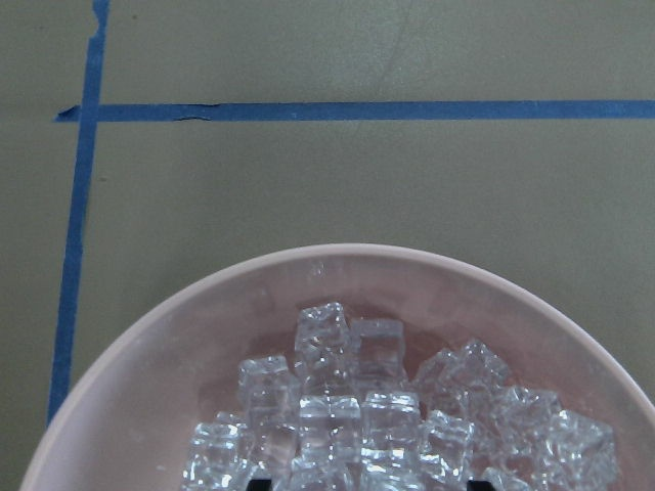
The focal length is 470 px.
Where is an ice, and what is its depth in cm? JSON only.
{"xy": [331, 419], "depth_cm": 18.8}
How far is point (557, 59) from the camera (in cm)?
25.7
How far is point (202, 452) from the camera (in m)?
0.188
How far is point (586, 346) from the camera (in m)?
0.139
